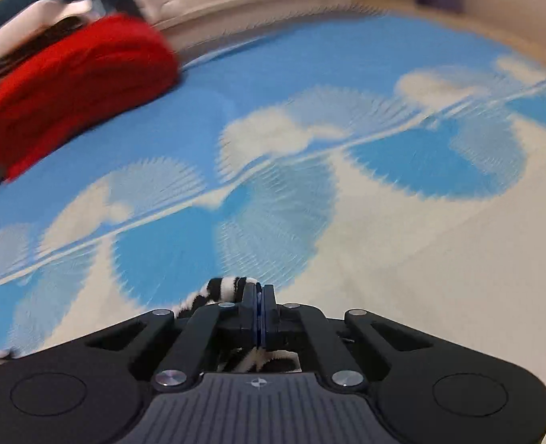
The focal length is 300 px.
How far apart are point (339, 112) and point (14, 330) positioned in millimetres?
508

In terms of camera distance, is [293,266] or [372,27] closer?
[293,266]

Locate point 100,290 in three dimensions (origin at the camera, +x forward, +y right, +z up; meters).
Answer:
(0.254, -0.169, -0.068)

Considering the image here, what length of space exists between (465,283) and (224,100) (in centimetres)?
46.8

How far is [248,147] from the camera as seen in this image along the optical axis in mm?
367

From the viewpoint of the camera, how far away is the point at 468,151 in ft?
0.91

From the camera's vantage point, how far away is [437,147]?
0.962ft

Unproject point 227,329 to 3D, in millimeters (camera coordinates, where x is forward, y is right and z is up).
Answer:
(89, -14, -34)

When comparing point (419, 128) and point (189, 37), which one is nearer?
point (419, 128)

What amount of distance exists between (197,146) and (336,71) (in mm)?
292

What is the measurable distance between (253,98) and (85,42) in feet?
1.37

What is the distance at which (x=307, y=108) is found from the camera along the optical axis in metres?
0.41

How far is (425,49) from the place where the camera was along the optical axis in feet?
1.71

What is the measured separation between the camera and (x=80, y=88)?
20.61 inches

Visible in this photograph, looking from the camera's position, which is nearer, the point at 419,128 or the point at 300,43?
the point at 419,128

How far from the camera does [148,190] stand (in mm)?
353

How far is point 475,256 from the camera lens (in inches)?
7.74
